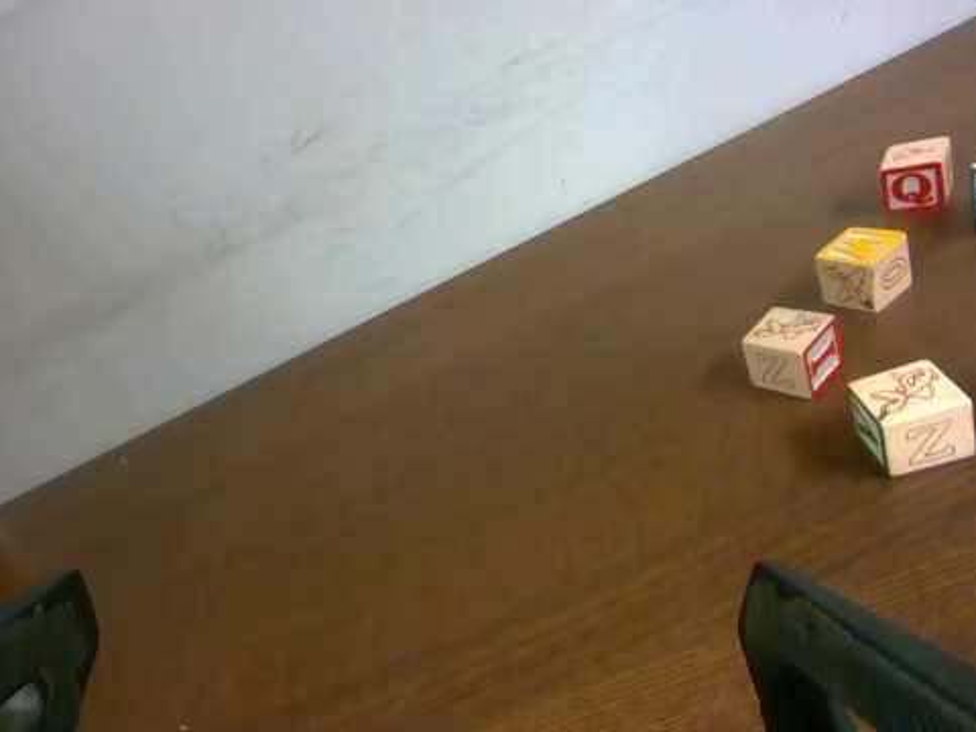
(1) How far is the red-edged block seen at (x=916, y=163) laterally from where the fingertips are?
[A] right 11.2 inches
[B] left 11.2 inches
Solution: [A] right 11.2 inches
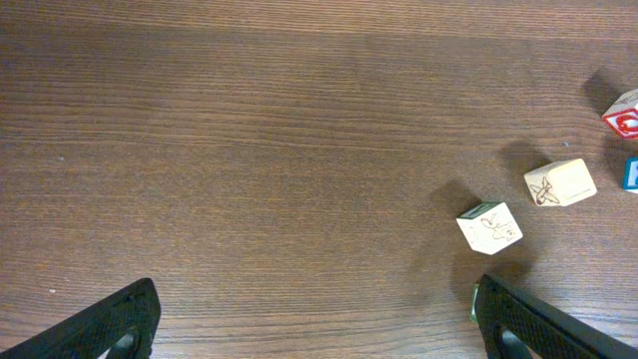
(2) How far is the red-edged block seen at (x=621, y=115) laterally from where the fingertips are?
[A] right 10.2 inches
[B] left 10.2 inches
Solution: [A] right 10.2 inches
